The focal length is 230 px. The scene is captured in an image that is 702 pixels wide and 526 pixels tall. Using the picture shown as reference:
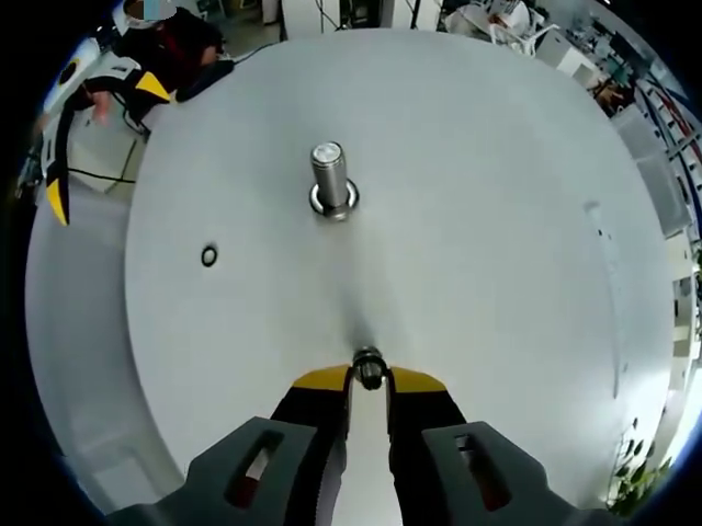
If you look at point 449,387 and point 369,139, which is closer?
point 449,387

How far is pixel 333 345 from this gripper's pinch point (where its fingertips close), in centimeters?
4.0

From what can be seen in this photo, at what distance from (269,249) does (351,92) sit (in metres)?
0.198

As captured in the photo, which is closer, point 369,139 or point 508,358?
point 508,358

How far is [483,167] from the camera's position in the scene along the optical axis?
0.192m

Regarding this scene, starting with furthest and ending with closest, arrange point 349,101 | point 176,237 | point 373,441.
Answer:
point 349,101, point 176,237, point 373,441

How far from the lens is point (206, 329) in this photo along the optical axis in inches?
6.21

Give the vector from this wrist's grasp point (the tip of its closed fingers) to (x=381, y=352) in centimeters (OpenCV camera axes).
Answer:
(1.1, -0.1, 3.2)

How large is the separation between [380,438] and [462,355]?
91 mm

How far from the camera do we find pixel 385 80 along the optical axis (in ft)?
0.713

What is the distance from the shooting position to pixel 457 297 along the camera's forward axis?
0.544 ft

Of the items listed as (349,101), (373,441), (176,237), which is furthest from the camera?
(349,101)

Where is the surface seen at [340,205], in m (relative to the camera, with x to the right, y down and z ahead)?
(-0.014, -0.043, 0.159)

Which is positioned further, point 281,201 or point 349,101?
point 349,101

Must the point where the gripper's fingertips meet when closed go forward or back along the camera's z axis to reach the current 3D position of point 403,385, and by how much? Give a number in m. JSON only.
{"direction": "back", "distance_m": 0.037}

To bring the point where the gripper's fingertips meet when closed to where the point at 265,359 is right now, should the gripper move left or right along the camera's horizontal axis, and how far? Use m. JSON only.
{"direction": "left", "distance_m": 0.074}

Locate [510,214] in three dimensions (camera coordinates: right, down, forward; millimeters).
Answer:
(141, -50, 182)

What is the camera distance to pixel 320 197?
0.521ft

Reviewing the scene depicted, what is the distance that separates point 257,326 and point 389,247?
117mm

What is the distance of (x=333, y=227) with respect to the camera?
176 mm

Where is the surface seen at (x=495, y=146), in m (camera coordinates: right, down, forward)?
(0.148, -0.132, 0.199)

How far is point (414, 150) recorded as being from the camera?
0.632 feet

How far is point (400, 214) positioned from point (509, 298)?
116 millimetres

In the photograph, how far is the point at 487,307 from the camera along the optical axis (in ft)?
0.539

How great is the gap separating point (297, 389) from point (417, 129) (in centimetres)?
23.5

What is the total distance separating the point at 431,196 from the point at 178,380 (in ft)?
0.929

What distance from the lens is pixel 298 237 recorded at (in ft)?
0.571
